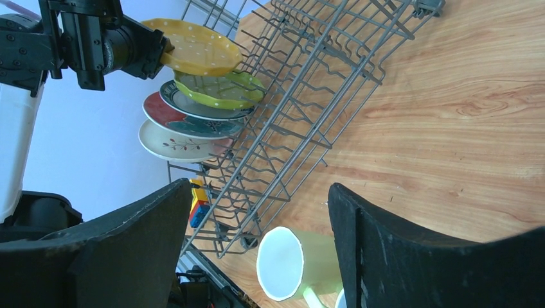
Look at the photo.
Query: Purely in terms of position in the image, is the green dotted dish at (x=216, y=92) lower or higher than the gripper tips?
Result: higher
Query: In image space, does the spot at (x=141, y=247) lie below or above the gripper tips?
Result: below
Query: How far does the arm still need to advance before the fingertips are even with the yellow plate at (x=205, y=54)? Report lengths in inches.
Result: 15.2
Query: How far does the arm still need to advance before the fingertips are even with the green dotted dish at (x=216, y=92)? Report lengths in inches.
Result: 13.7
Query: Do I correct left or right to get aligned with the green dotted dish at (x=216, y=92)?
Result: left
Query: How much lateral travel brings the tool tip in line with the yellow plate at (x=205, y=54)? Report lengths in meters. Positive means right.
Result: -0.115
